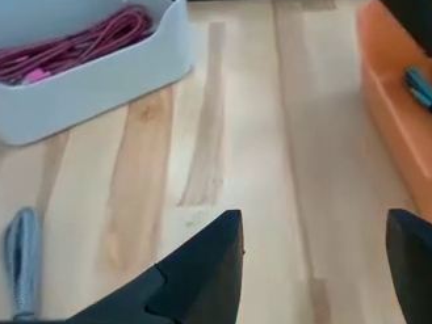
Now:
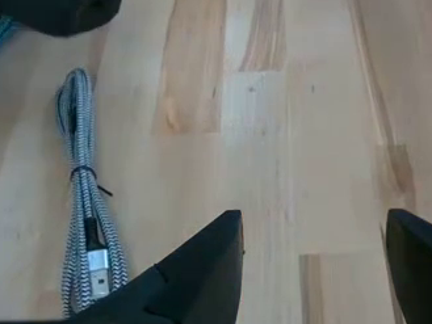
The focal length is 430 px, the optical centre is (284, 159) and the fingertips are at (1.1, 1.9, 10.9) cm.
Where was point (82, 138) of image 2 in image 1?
[25, 282]
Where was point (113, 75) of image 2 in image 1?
[61, 210]
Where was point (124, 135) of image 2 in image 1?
[67, 274]
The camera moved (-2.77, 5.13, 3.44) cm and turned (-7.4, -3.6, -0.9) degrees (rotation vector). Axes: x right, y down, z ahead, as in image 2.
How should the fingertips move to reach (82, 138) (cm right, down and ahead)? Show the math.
In image 1: (25, 282)
Lens distortion: small
With the camera's turn undone = (25, 282) rotated by (7.4, 3.6, 0.9) degrees = (65, 217)
Parallax in y = 217 − 138 = 79 px
Pixels from centre = 217 − 159 = 58 px
Depth = (focal length × move down − pixels from centre × move ahead) ÷ parallax = (430 × 5.13 − 58 × 3.44) ÷ 79 = (2205.9 − 199.52) ÷ 79 = 2006.38 ÷ 79 = 25.4 cm
Right of the camera ≈ -12.1 cm
Down from the camera ≈ -1.3 cm
From the fingertips = (right, down, depth) − fingertips = (-12.1, -1.3, 25.4) − (1.1, 1.9, 10.9) = (-13.2, -3.2, 14.5) cm
Between the fingers? no
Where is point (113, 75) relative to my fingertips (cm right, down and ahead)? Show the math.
In image 1: (61, 210)
Lens distortion: small
With the camera's turn undone = (61, 210) rotated by (7.4, 3.6, 0.9) degrees = (95, 150)
Parallax in y = 150 − 75 = 75 px
Pixels from centre = 150 − 159 = -9 px
Depth = (focal length × move down − pixels from centre × move ahead) ÷ parallax = (430 × 5.13 − (-9) × 3.44) ÷ 75 = (2205.9 − (-30.96)) ÷ 75 = 2236.86 ÷ 75 = 29.8 cm
Right of the camera = (x − centre x) × depth ÷ focal length = (113 − 284) × 29.8 ÷ 430 = -11.9 cm
Down from the camera = (y − centre y) × depth ÷ focal length = (75 − 159) × 29.8 ÷ 430 = -5.8 cm
From the fingertips = (right, down, depth) − fingertips = (-11.9, -5.8, 29.8) − (1.1, 1.9, 10.9) = (-13.0, -7.7, 18.9) cm
Between the fingers? no
